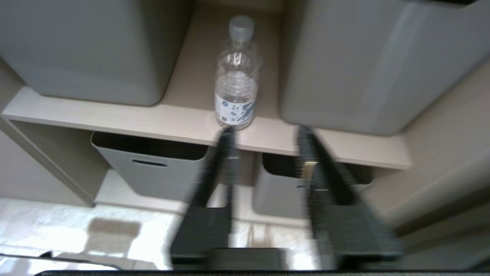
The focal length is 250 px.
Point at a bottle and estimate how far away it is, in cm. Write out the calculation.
Pixel: (239, 58)
Edges: (217, 69), (259, 75)
Apparent size = √((259 - 217)² + (75 - 69)²) = 42 px
True size ≈ 5.8 cm
Distance from the camera = focal length · true size / apparent size = 250 · 5.8 / 42 = 34.5 cm
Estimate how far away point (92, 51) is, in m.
0.335
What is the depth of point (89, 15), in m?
0.288
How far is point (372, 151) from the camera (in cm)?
43.1
